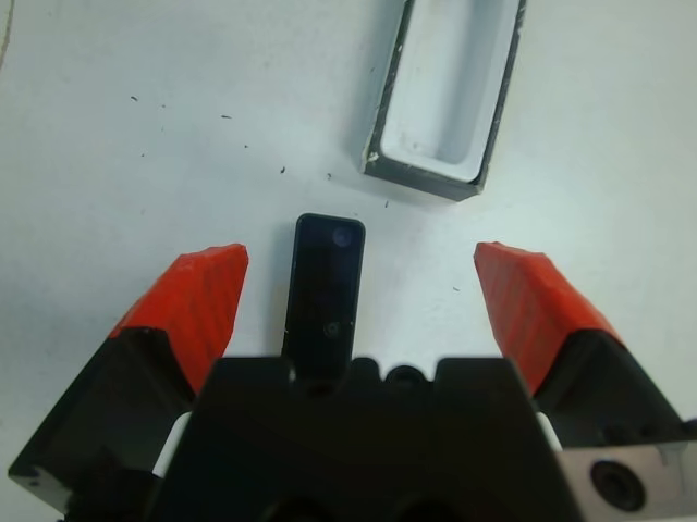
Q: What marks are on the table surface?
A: Small dark specks are scattered across it.
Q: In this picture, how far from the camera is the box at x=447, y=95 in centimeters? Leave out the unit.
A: 14.5
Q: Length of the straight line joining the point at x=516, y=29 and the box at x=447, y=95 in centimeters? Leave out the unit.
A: 3.4
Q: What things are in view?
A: Open box with white interior, glossy black rectangular object, gripper with red-orange fingertips
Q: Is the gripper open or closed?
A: The gripper is open.
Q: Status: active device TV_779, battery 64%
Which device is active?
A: The active device is TV_779.
